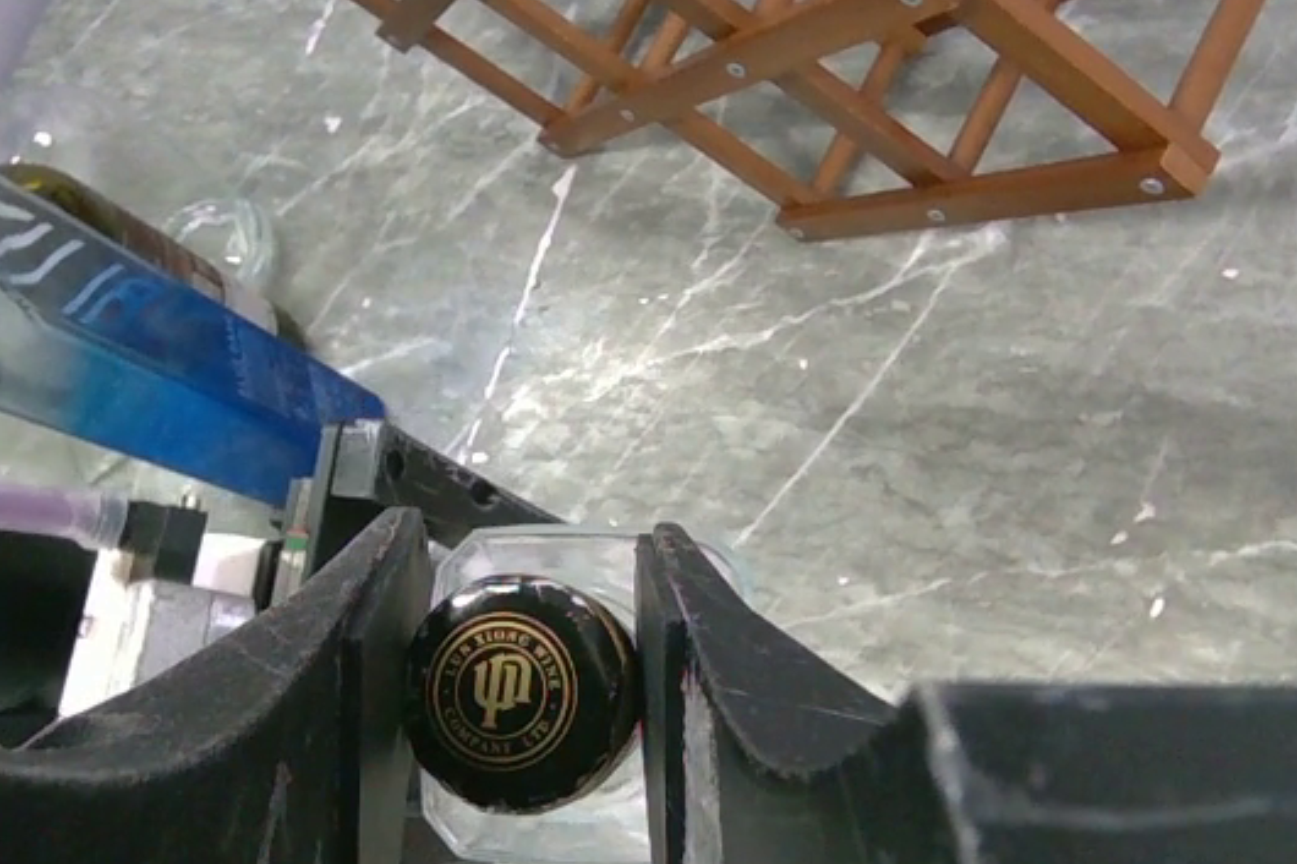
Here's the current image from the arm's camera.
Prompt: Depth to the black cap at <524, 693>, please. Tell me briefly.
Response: Measured from the camera, the black cap at <524, 693> is 12.4 centimetres away.

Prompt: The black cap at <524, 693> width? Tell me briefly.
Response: The black cap at <524, 693> has a width of 2.7 centimetres.

